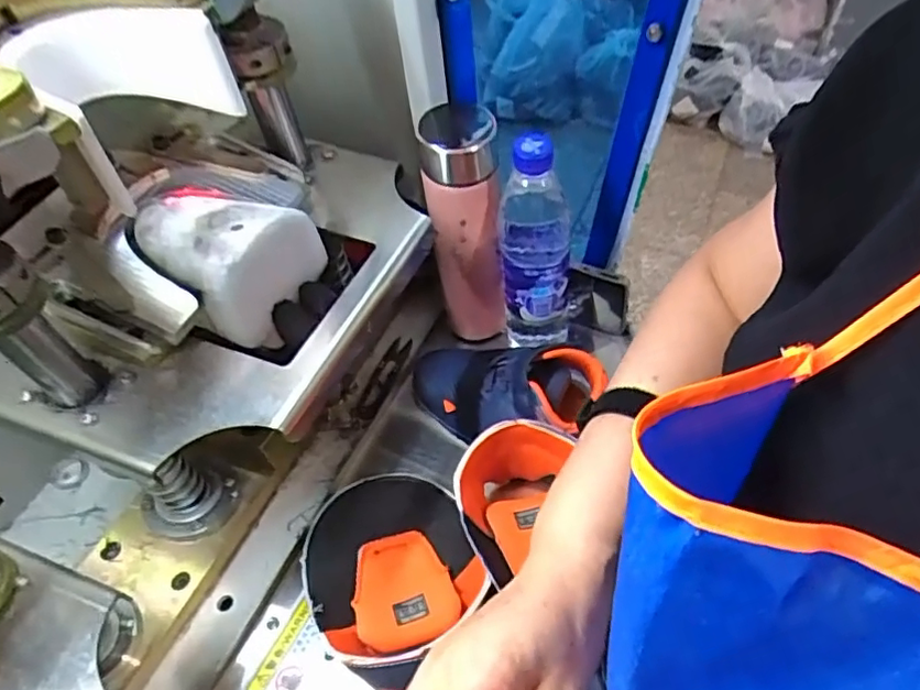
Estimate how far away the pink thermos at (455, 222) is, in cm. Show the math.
Edges: (455, 103), (466, 340)
True span across the line of sight ≈ 22.1 cm
Span in pixels = √((466 − 455)² + (340 − 103)²) = 237 px
Focal length ≈ 640 px
Distance = focal length × true span / span in pixels = 640 × 22.1 / 237 = 59.7 cm
